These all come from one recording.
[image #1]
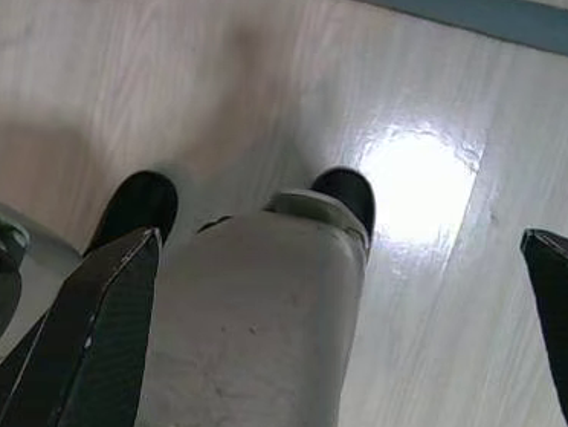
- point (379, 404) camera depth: 64 cm
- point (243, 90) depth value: 61 cm
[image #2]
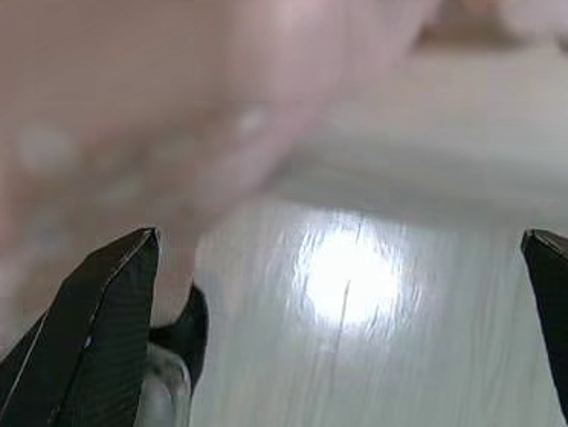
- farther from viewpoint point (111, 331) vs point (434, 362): point (434, 362)
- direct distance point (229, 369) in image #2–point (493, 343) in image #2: 27 cm
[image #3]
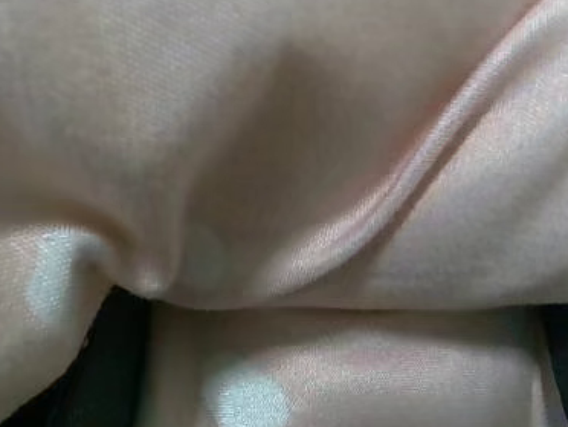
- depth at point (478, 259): 7 cm
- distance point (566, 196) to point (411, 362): 4 cm
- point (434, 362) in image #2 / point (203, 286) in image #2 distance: 25 cm
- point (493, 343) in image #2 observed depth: 65 cm
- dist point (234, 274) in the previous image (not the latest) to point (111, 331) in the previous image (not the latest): 55 cm
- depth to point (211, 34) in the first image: 60 cm
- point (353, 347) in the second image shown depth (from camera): 64 cm
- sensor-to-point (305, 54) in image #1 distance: 59 cm
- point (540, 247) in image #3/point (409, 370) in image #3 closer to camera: point (540, 247) in image #3
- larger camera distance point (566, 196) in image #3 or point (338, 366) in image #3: point (338, 366) in image #3
